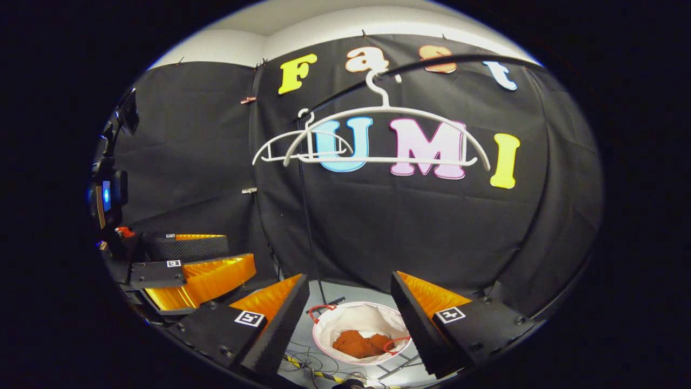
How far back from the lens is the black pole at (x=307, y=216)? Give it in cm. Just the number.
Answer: 79.3
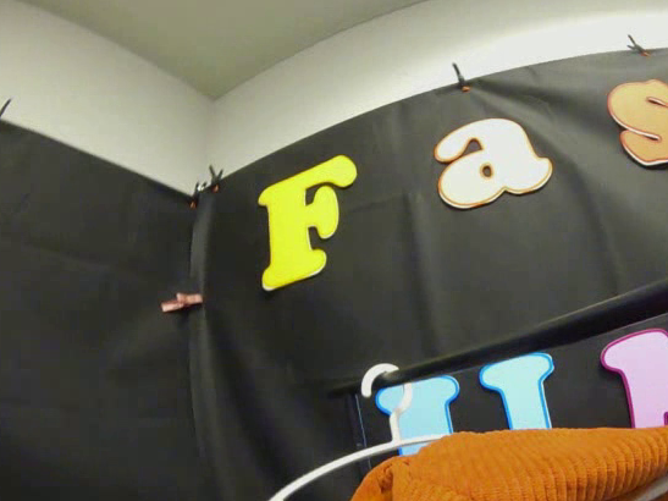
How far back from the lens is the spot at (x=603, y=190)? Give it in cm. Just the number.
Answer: 59.8
